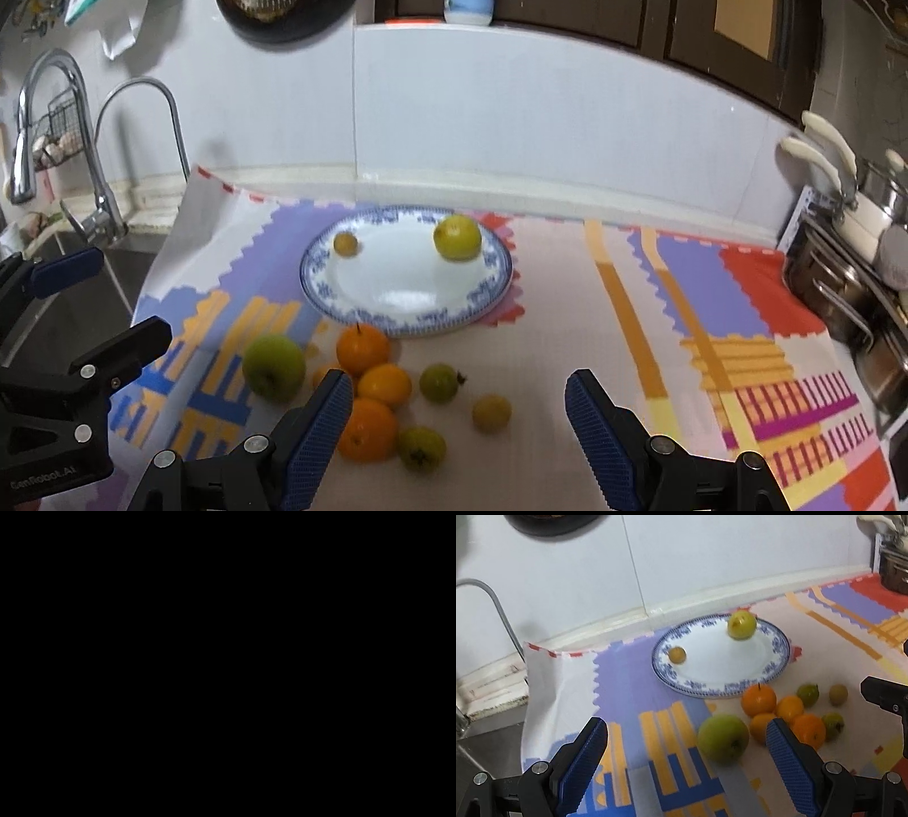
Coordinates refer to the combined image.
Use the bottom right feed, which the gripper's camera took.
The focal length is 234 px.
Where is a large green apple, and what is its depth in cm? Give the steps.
Pixel: (722, 739)
Opposite edges: (704, 757), (741, 719)
Apparent size = sqrt((741 - 704)^2 + (757 - 719)^2) = 53 px
Physical size: about 4.9 cm
Distance from the camera = focal length * physical size / apparent size = 234 * 4.9 / 53 = 21.6 cm
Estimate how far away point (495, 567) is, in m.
0.292
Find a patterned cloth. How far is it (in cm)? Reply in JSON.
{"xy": [628, 688], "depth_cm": 33.9}
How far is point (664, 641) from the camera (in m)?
0.408
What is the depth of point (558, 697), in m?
0.349
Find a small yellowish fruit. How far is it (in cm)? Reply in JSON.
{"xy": [837, 694], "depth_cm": 23.6}
